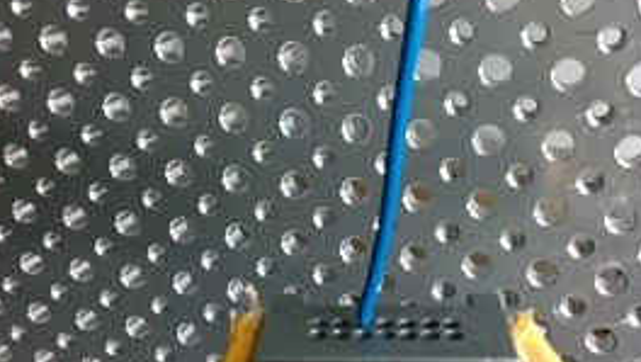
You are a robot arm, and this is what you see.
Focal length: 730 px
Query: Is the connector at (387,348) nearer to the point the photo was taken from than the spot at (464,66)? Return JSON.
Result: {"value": true}
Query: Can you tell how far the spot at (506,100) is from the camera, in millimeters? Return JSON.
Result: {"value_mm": 209}
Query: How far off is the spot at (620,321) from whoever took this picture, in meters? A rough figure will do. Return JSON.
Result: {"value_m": 0.22}
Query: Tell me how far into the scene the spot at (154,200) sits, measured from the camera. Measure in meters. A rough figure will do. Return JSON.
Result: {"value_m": 0.25}
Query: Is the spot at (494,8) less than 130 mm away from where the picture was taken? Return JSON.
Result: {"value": false}
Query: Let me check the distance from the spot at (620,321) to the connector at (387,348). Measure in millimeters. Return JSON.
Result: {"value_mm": 127}
